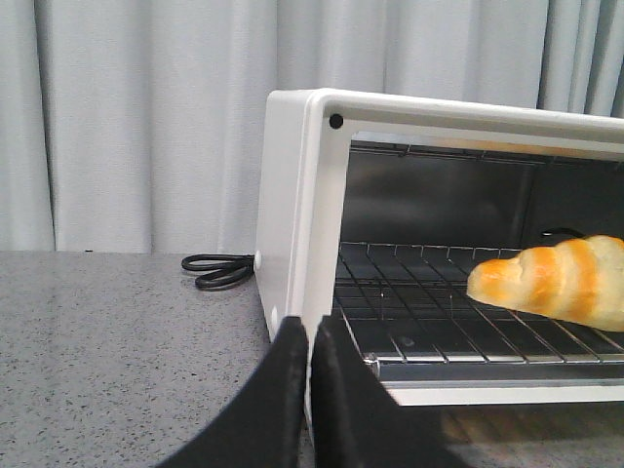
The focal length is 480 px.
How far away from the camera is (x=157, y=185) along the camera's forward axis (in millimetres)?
593

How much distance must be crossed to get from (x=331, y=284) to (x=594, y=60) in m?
0.625

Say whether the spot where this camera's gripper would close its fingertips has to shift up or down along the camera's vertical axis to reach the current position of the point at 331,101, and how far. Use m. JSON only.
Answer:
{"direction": "up", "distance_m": 0.090}

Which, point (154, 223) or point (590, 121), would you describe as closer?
point (590, 121)

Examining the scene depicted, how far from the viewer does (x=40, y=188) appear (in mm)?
544

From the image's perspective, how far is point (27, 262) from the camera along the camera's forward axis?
1.712 feet

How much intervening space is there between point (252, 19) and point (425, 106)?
1.172 feet

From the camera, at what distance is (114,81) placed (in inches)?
21.02

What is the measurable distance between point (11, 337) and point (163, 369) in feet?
0.416

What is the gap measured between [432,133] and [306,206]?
82 mm

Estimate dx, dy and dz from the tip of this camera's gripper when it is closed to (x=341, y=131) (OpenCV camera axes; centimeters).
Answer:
(1.6, -7.8, 14.2)

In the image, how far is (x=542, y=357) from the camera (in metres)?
0.317

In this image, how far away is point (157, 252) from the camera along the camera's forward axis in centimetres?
61.3

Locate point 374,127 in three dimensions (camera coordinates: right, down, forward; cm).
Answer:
(3.4, -4.8, 26.1)

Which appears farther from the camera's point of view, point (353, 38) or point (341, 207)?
point (353, 38)

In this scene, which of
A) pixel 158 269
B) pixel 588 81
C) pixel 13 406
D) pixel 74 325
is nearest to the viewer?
pixel 13 406

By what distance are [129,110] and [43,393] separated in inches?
13.05

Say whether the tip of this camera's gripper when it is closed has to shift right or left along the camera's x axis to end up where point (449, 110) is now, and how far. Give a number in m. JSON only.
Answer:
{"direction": "right", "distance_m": 0.073}

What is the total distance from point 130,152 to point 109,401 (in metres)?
0.322

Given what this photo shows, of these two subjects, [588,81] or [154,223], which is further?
[588,81]

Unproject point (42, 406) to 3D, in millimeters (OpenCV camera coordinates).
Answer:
(-166, 118, 299)

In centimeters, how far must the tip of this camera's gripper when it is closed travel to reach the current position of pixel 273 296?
22.1

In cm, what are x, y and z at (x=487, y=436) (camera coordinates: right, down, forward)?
(11.1, 14.1, 30.8)

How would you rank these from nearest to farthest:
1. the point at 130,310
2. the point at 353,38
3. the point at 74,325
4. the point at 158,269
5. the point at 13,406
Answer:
the point at 13,406 → the point at 74,325 → the point at 130,310 → the point at 158,269 → the point at 353,38

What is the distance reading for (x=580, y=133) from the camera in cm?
27.9

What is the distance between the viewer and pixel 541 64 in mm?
683

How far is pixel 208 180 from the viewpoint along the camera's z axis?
1.978 ft
